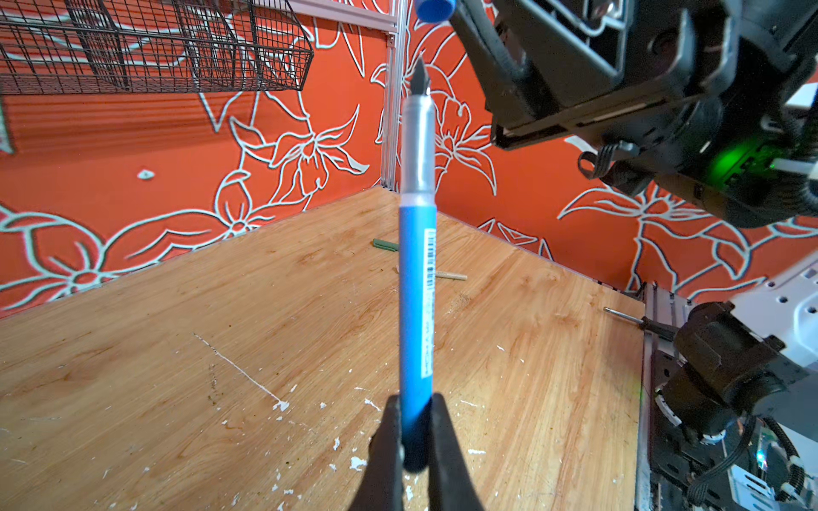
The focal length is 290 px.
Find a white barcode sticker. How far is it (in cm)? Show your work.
Location: (430, 233)
Edges: (427, 377), (430, 229)
Apparent size = √((430 − 427)² + (377 − 229)²) = 148 px
True size ≈ 4.1 cm
Distance = focal length × true size / apparent size = 290 × 4.1 / 148 = 8.0 cm
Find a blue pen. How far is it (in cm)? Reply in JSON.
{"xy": [419, 210], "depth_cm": 7.8}
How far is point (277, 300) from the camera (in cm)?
46.1
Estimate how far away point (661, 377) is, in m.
0.41
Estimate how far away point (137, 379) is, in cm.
33.6
